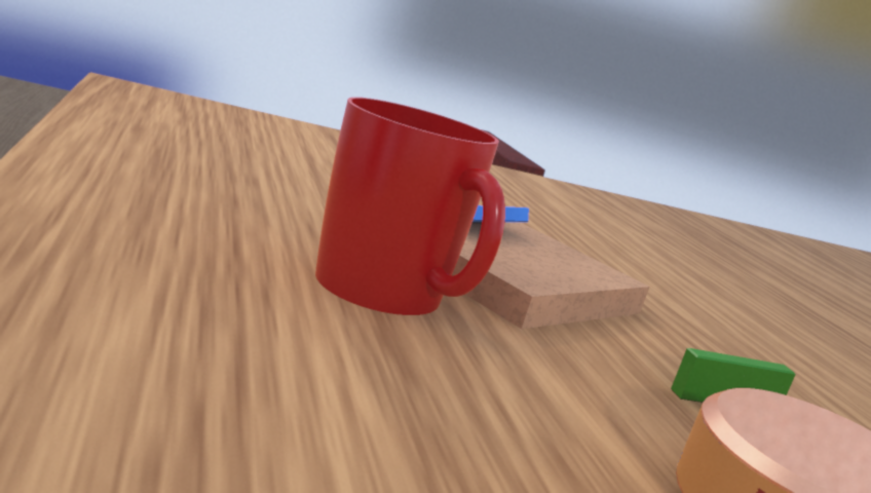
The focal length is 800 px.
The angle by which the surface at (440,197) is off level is 88°.
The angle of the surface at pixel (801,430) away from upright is 90°.
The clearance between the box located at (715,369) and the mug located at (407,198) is 10 cm.
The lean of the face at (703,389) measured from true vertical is 0°.
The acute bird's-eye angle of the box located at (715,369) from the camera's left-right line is 13°.
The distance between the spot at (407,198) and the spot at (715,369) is 16 cm.
